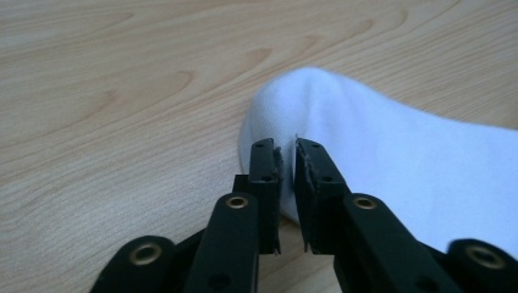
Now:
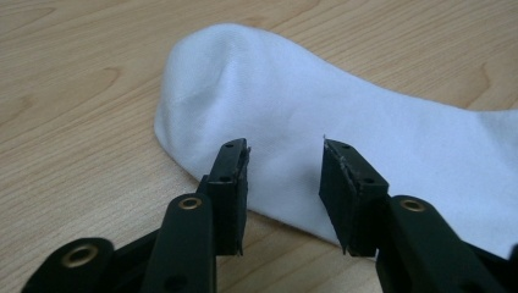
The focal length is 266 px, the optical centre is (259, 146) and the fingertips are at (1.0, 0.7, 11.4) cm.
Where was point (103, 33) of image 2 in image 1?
[176, 39]
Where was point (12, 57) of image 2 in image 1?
[98, 55]
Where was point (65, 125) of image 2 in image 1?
[145, 119]
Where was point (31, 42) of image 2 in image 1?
[113, 42]
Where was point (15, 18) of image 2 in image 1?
[99, 21]
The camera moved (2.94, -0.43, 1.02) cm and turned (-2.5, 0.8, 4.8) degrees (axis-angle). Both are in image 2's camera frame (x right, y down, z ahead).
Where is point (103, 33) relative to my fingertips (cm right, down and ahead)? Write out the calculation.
Same point in image 1: (176, 39)
Lens distortion: small
Without the rotation = (176, 39) rotated by (2.5, -0.8, -4.8) degrees = (161, 32)
Shift in x = 161 - 103 = 58 px
Pixels from centre = 161 - 259 = -98 px
Depth = (focal length × move right - pixels from centre × move ahead) / shift = (266 × 2.94 - (-98) × 1.02) / 58 = (782.04 - (-99.96)) / 58 = 882 / 58 = 15.2 cm
Right of the camera = (x - centre x) × depth / focal length = (103 - 259) × 15.2 / 266 = -8.9 cm
Down from the camera = (y - centre y) × depth / focal length = (33 - 146) × 15.2 / 266 = -6.5 cm
From the fingertips = (right, down, depth) - fingertips = (-8.9, -6.5, 15.2) - (1.0, 0.7, 11.4) = (-9.9, -7.2, 3.8) cm
Would closing now pinch that exact spot? no
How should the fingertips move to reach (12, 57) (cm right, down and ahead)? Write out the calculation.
Same point in image 1: (98, 55)
Lens distortion: small
Without the rotation = (98, 55) rotated by (2.5, -0.8, -4.8) degrees = (83, 55)
Shift in x = 83 - 12 = 71 px
Pixels from centre = 83 - 259 = -176 px
Depth = (focal length × move right - pixels from centre × move ahead) / shift = (266 × 2.94 - (-176) × 1.02) / 71 = (782.04 - (-179.52)) / 71 = 961.56 / 71 = 13.5 cm
Right of the camera = (x - centre x) × depth / focal length = (12 - 259) × 13.5 / 266 = -12.5 cm
Down from the camera = (y - centre y) × depth / focal length = (57 - 146) × 13.5 / 266 = -4.5 cm
From the fingertips = (right, down, depth) - fingertips = (-12.5, -4.5, 13.5) - (1.0, 0.7, 11.4) = (-13.5, -5.2, 2.1) cm
Would closing now pinch that exact spot? no
